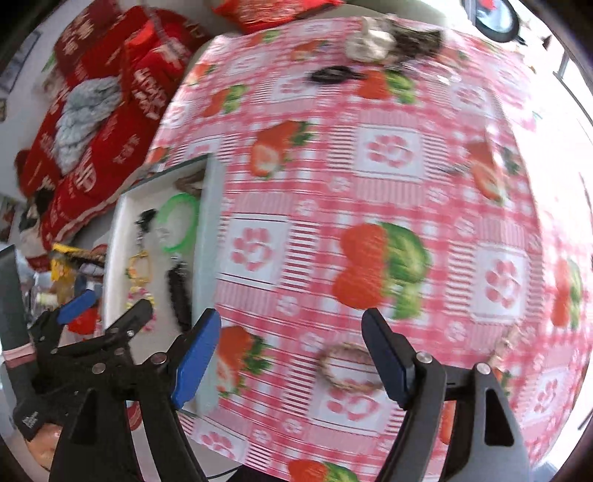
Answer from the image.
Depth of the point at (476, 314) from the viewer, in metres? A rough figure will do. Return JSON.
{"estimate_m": 0.15}

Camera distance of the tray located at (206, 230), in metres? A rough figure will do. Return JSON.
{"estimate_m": 0.22}

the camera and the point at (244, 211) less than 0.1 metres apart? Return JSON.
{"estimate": false}

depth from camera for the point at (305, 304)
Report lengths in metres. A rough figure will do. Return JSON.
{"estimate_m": 0.20}

